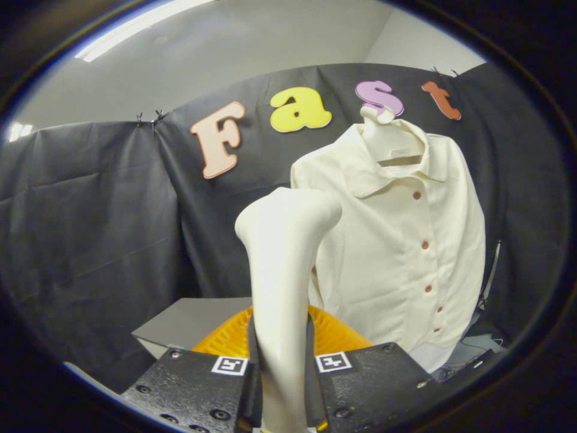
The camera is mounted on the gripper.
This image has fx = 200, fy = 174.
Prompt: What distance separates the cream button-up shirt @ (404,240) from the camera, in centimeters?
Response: 28.9 cm

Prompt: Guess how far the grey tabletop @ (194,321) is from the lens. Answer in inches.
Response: 18.0 in

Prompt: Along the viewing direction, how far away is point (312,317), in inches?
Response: 4.3 in

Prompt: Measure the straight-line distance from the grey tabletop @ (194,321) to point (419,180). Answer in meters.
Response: 0.684 m

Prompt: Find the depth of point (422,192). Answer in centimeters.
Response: 28.1 cm

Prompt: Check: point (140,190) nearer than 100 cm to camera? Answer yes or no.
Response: yes

